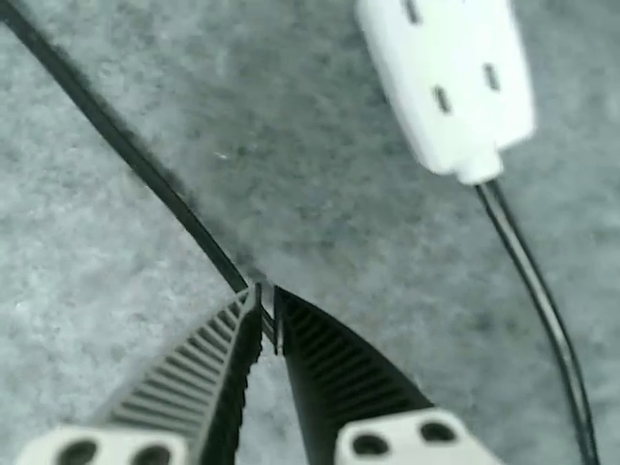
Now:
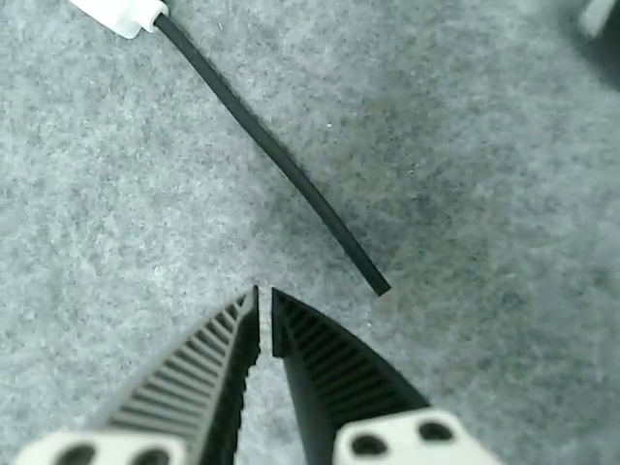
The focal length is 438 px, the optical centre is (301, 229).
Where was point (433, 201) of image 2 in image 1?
[340, 242]
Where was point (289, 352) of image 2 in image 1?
on the gripper
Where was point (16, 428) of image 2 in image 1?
out of view
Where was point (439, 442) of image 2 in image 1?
on the gripper
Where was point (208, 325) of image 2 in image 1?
on the gripper
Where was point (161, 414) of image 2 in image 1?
on the gripper
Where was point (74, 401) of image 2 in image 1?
out of view
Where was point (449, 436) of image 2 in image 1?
on the gripper
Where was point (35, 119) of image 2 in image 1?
out of view
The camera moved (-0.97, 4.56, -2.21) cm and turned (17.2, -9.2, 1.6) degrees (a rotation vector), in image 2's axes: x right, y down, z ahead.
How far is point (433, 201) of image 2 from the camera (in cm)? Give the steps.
Same point in image 1: (340, 242)
Lens distortion: small
Without the rotation = (340, 242) rotated by (-17.2, 9.2, -1.6) degrees = (420, 379)
Parallax in y = 379 − 201 = 178 px
Pixels from centre = 379 − 229 = 150 px
Depth = (focal length × move down − pixels from centre × move ahead) ÷ parallax = (438 × 4.56 − 150 × (-2.21)) ÷ 178 = (1997.28 − (-331.5)) ÷ 178 = 2328.78 ÷ 178 = 13.1 cm
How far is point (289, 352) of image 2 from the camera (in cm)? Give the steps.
Same point in image 1: it moves with the camera, so can't triangulate
Estimated depth ≈ 10.4 cm
